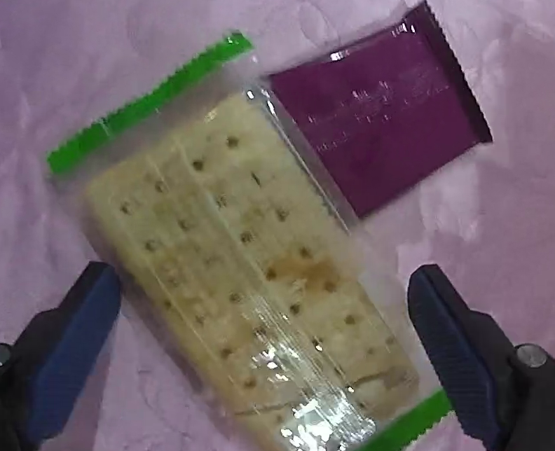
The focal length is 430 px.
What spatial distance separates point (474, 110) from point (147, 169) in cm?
11.5

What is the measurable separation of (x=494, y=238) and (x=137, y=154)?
12.7 centimetres

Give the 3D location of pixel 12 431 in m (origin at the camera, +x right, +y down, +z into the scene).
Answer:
(-0.044, 0.038, 0.057)

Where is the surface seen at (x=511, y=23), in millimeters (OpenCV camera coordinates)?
(104, -83, 153)

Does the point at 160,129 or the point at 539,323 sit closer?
the point at 160,129

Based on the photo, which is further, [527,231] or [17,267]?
[527,231]

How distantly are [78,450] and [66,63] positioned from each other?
0.422ft

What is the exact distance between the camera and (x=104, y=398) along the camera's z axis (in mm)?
121

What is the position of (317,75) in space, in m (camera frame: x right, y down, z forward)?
(0.013, -0.047, 0.131)

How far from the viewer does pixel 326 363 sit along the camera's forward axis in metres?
0.12

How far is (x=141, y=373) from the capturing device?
0.405ft

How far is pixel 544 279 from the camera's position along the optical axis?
0.15 meters

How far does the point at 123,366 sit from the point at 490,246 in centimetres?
13.2

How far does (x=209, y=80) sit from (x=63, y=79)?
49 millimetres

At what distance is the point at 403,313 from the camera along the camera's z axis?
13.5cm

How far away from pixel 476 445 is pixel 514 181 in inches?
4.23

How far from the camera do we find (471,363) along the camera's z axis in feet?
0.27

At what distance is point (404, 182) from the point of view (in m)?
0.14

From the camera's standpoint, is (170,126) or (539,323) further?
(539,323)

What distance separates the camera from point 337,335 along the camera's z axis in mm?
126

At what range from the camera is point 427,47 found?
13.8 centimetres
